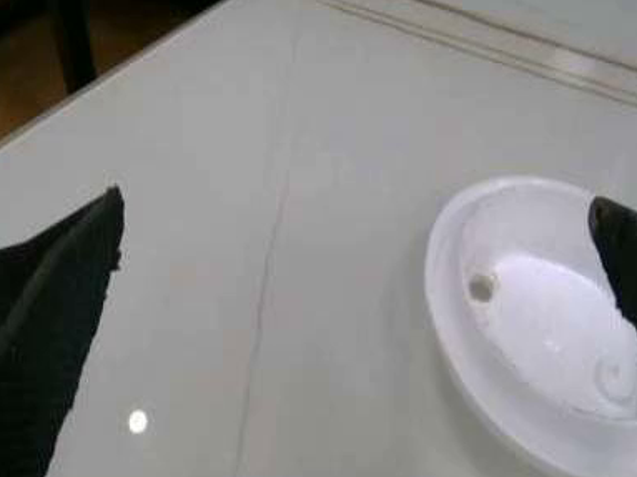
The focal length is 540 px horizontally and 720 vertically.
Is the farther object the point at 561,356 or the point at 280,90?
the point at 280,90

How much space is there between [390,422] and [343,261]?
0.171 ft

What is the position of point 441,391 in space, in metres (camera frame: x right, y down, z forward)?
(0.038, 0.035, 0.172)

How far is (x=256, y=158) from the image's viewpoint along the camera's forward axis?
0.767ft

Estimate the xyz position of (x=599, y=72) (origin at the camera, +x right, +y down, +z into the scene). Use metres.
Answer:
(0.149, -0.067, 0.286)

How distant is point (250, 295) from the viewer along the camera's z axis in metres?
0.19

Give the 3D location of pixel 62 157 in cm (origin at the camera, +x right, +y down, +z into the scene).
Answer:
(-11.3, -2.7, 23.1)

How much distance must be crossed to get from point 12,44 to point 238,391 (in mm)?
1986

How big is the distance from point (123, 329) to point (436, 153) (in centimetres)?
14.2

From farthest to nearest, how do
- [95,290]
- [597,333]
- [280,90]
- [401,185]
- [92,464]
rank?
[280,90]
[401,185]
[597,333]
[92,464]
[95,290]

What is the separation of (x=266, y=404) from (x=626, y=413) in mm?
107

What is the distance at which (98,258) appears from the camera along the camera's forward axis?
101mm

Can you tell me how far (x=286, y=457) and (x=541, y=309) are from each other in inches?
3.63

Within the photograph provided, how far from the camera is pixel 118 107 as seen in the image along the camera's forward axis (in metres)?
0.25

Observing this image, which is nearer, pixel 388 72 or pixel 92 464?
pixel 92 464

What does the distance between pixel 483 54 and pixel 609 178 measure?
0.09 m

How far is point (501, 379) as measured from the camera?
15.6cm

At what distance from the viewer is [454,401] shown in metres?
0.17

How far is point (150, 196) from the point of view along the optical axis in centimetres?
21.7

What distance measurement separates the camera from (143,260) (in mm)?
198

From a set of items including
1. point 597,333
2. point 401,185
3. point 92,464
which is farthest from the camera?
point 401,185

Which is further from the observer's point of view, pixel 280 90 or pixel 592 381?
pixel 280 90

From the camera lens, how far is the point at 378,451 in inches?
6.29
